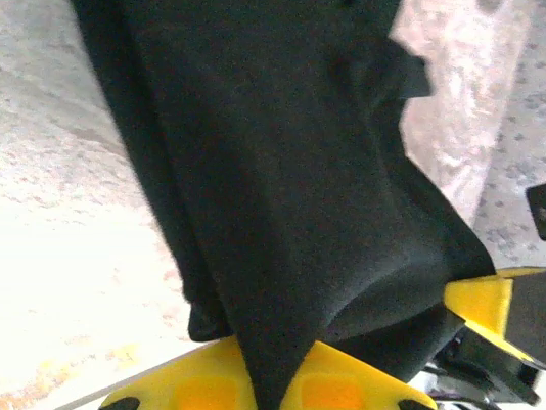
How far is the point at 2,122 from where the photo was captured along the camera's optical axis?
0.14m

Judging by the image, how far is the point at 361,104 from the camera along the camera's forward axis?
0.874 ft

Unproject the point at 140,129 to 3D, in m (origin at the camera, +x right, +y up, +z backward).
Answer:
(-0.053, 0.030, -0.158)

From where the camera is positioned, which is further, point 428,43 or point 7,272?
point 428,43

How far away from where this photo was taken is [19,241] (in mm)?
159

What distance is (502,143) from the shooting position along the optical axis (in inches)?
26.39

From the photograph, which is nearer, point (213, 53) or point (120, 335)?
point (213, 53)

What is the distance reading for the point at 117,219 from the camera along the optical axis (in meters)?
0.19

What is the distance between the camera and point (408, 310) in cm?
23.1

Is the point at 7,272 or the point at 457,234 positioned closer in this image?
the point at 7,272

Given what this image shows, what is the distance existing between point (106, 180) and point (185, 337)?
0.12 metres

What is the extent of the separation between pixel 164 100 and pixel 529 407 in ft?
1.46

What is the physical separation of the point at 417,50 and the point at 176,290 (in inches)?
11.59

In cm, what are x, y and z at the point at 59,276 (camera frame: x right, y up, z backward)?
(-9.6, -3.2, -17.6)

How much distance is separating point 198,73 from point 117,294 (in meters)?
0.12

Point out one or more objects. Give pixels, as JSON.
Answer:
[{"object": "black cloth", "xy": [277, 164]}]

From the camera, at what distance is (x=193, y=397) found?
0.07 m

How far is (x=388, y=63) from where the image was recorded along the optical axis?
30.0cm
